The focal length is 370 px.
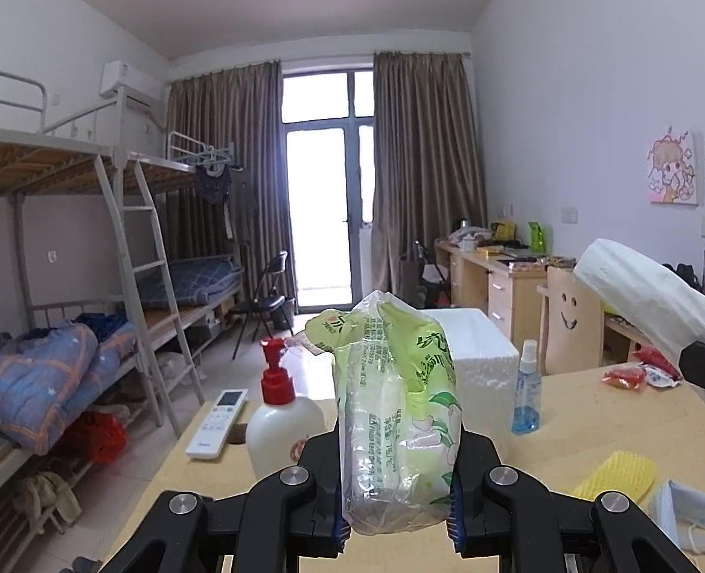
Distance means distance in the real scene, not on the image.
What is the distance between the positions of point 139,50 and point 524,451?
13.926ft

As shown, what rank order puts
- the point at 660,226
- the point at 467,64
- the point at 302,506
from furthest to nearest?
the point at 467,64 → the point at 660,226 → the point at 302,506

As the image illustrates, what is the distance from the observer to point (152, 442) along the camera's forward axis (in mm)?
1603

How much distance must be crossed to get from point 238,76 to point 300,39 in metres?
0.759

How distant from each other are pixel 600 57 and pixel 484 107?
6.263ft

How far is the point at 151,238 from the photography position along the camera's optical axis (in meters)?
3.402

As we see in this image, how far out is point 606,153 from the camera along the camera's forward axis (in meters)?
1.463

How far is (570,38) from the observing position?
1.541m

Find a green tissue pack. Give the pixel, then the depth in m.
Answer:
(395, 408), 0.087 m

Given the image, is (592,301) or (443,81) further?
(443,81)

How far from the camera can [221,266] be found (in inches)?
131.95

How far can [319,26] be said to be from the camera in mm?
3163

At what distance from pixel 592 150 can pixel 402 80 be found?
7.613ft

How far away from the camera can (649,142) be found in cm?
112.3

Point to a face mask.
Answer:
(688,511)

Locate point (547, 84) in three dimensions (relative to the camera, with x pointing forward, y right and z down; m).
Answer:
(1.942, 1.229, -1.369)

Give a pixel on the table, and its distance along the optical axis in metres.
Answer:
(637, 432), 0.366 metres

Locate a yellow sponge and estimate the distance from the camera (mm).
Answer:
(615, 477), 279 mm

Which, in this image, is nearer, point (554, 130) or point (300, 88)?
point (554, 130)

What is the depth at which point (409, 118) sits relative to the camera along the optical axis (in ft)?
11.071

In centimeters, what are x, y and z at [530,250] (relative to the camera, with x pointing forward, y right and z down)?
(235.9, 122.1, -26.0)
